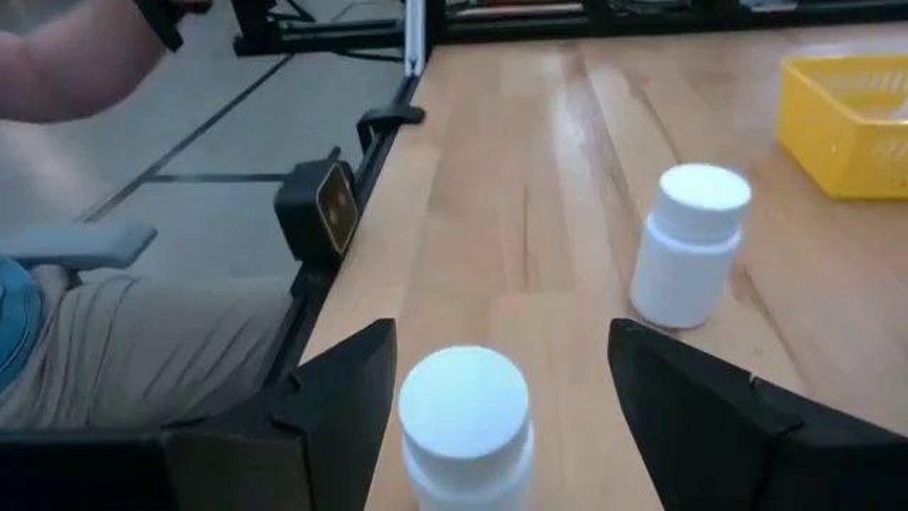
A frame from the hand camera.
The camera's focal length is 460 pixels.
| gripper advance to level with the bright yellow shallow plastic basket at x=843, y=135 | 7 inches |
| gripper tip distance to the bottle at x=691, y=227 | 5 inches |
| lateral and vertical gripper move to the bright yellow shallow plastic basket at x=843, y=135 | right: 9 inches, then up: 1 inch |
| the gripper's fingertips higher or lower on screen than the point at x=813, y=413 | higher |
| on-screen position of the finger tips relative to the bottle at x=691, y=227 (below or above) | below |
